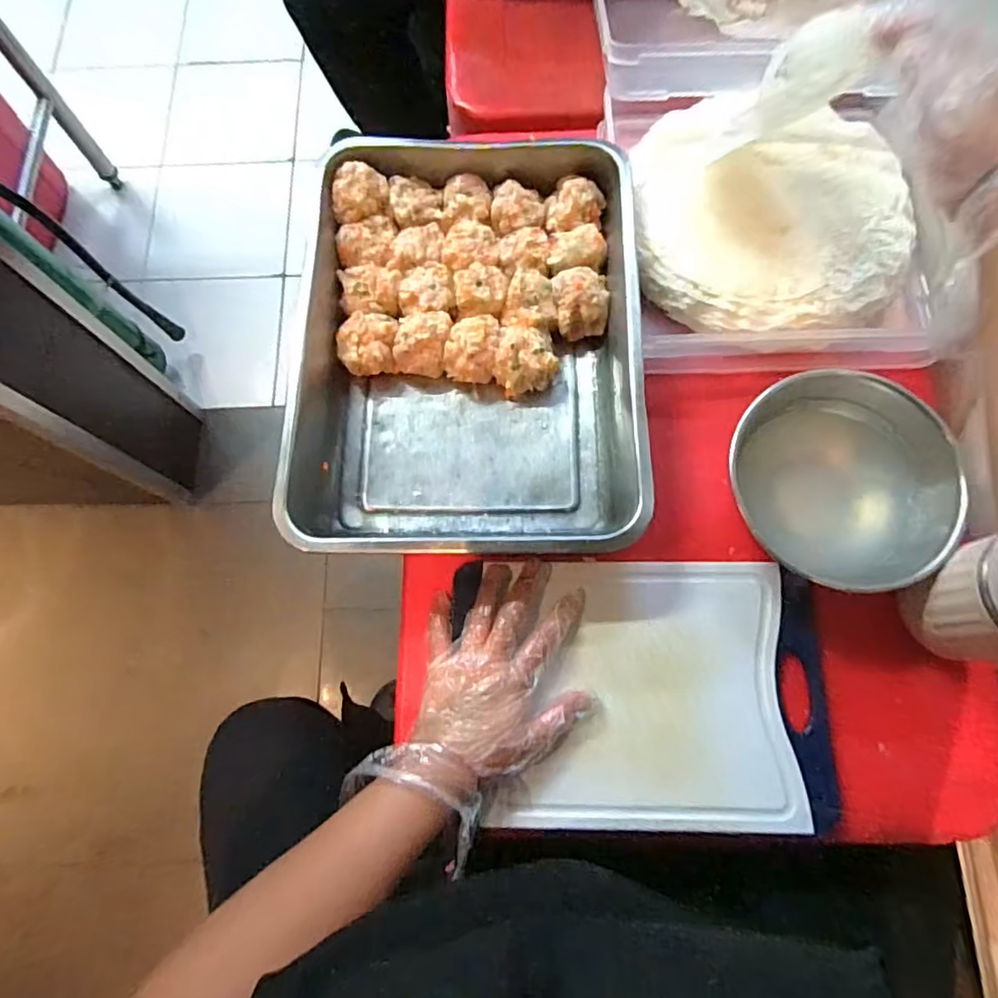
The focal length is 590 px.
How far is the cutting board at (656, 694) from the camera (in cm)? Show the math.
Endpoints: (491, 806), (840, 806)
Physical size ≈ 27.5 cm
Size in pixels = 840 - 491 = 349 px
Depth = focal length × physical size / size in pixels = 590 × 27.5 / 349 = 46.5 cm
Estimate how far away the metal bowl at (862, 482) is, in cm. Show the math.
Endpoints: (729, 480), (966, 480)
Physical size ≈ 19.2 cm
Size in pixels = 966 - 729 = 237 px
Depth = focal length × physical size / size in pixels = 590 × 19.2 / 237 = 47.8 cm
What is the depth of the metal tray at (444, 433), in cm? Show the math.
Endpoints: (462, 143), (462, 552)
Physical size ≈ 35.6 cm
Size in pixels = 552 - 143 = 409 px
Depth = focal length × physical size / size in pixels = 590 × 35.6 / 409 = 51.4 cm
